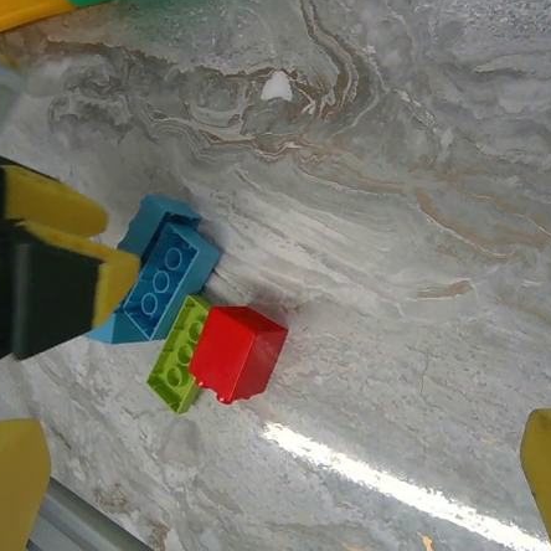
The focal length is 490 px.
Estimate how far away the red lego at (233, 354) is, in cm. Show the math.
Actual size ≈ 4.2 cm
Edges: (198, 340), (272, 369)
Size in the image = √((272 − 198)² + (369 − 340)²) = 79 px
Distance from the camera = focal length × actual size / size in the image = 490 × 4.2 / 79 = 26.1 cm
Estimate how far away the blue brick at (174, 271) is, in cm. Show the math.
Actual size ≈ 6.8 cm
Edges: (141, 331), (196, 232)
Size in the image = √((196 − 141)² + (331 − 232)²) = 113 px
Distance from the camera = focal length × actual size / size in the image = 490 × 6.8 / 113 = 29.5 cm
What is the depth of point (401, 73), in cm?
24.1
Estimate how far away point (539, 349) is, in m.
0.199
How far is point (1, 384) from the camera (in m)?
0.402
